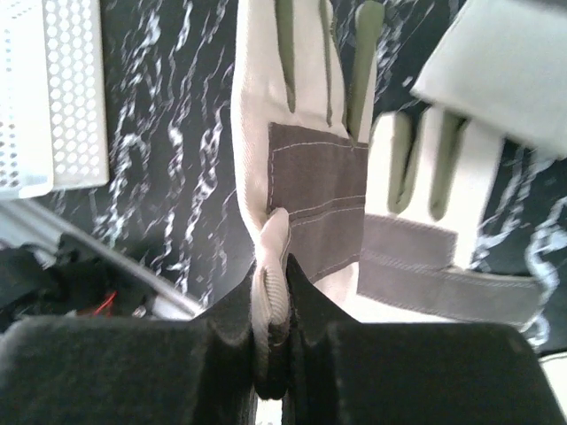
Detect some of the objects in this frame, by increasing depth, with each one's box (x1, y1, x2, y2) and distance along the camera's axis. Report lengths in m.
1. white cloth: [412, 0, 567, 158], 0.261 m
2. white perforated tray: [0, 0, 108, 199], 0.405 m

